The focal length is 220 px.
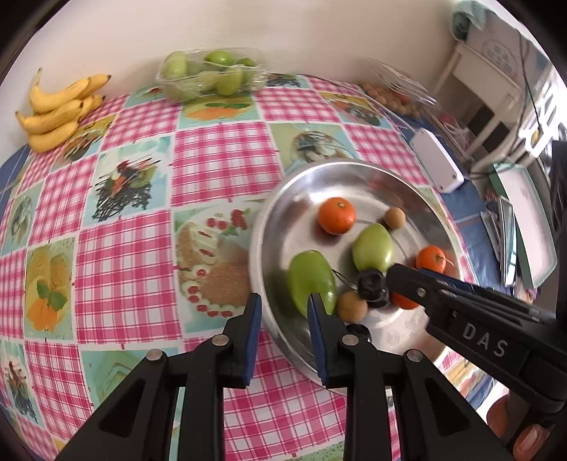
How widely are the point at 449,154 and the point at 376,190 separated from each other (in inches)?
13.42

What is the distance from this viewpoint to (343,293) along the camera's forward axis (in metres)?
0.180

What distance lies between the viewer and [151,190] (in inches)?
7.93

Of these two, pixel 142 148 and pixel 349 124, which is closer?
pixel 142 148

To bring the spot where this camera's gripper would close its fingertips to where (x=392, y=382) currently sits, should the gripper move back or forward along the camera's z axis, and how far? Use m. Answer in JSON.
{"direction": "back", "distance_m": 0.068}

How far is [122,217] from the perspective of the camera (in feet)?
0.600

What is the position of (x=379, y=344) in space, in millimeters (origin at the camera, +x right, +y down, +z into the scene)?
(92, 95, 176)

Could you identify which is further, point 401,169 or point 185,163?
point 401,169

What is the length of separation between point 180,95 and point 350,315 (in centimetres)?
36.5

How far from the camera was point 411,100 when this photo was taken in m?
0.398

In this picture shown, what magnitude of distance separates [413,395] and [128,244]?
235 millimetres

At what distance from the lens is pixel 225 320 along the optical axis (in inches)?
6.53

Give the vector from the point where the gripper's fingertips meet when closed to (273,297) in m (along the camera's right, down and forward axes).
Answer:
(-0.007, 0.006, 0.030)

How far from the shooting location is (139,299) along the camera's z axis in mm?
158

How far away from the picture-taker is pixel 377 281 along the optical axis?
159mm

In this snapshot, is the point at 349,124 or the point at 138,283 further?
the point at 349,124

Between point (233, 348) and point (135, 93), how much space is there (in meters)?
0.486

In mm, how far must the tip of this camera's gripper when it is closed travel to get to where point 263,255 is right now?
44

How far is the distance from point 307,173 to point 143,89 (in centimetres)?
40.1

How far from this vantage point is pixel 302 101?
12.34 inches

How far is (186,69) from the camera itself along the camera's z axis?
0.771ft

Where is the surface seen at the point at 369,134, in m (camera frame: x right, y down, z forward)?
(0.143, -0.178, 0.304)

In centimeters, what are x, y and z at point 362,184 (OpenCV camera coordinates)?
(9.2, -6.8, 23.3)

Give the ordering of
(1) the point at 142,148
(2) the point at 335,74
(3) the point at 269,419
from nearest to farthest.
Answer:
(3) the point at 269,419 < (1) the point at 142,148 < (2) the point at 335,74

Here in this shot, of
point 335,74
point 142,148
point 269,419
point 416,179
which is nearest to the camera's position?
point 269,419

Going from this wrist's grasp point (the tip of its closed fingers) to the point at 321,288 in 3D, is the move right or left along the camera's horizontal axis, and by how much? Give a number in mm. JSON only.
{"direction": "right", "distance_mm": 30}

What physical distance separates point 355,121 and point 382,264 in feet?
0.861
